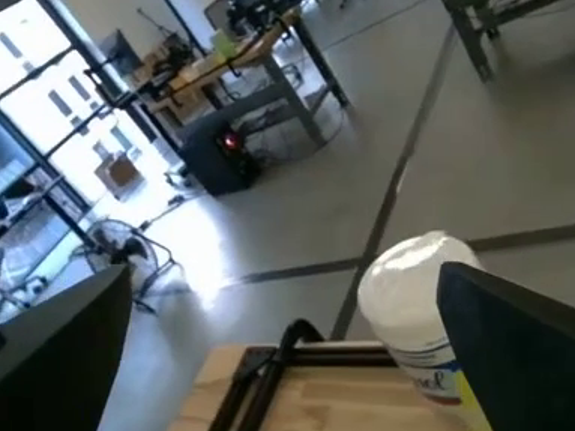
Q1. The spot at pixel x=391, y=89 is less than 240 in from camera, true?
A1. Yes.

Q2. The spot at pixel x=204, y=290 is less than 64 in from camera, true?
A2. No.

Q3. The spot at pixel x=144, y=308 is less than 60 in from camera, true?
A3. No.

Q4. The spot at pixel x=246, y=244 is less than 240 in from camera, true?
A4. Yes.

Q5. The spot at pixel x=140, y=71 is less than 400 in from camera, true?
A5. Yes.

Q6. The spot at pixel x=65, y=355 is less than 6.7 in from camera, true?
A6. Yes.

